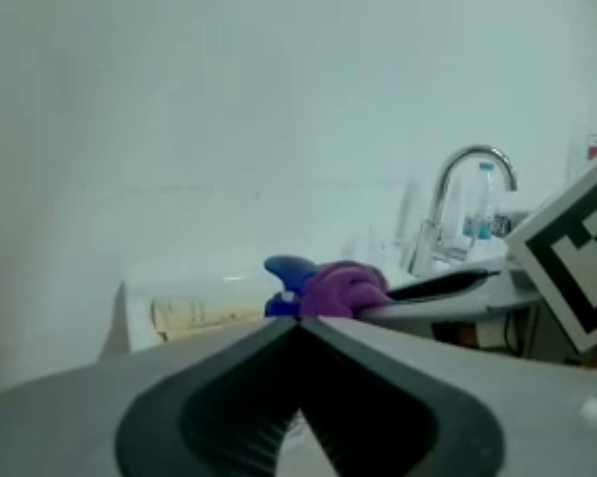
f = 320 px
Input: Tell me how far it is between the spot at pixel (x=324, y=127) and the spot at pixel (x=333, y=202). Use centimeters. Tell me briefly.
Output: I'd say 12.5 centimetres.
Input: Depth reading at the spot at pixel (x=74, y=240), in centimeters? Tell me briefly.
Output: About 34.9 centimetres from the camera.
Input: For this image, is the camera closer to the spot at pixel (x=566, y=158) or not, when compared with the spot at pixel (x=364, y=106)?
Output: no
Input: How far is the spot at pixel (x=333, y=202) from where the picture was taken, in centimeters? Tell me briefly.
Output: Its depth is about 51.3 centimetres.
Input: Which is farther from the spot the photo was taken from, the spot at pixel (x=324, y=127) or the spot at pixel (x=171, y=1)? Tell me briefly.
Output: The spot at pixel (x=324, y=127) is deeper.
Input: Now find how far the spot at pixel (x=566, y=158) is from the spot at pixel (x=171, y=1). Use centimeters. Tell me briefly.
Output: The distance is about 144.2 centimetres.
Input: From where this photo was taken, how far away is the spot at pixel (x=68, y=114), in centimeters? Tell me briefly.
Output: The camera is 29.3 centimetres from the spot at pixel (x=68, y=114).
